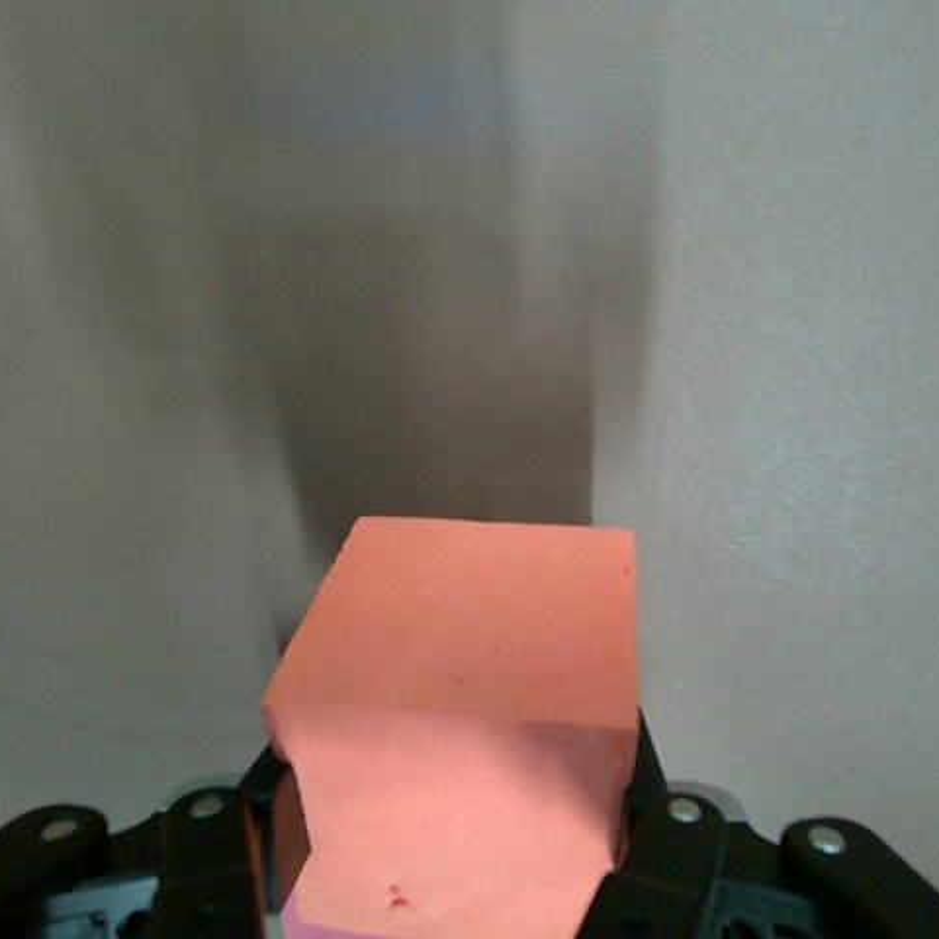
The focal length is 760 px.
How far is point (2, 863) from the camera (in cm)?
9.8
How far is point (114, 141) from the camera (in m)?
0.177
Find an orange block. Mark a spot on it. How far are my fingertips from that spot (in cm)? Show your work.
Where the fingertips would meet: pixel (469, 764), depth ≈ 16.4 cm
Orange block: pixel (452, 699), depth ≈ 11.8 cm
Forward = object depth − fingertip depth = 11.8 − 16.4 = -4.6 cm
Right of the fingertips ≈ 0.0 cm
Down from the fingertips ≈ -2.8 cm
Distance = √(forward² + right² + down²) = √((-4.6)² + 0.0² + (-2.8)²) = 5.4 cm
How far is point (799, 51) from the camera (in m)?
0.155
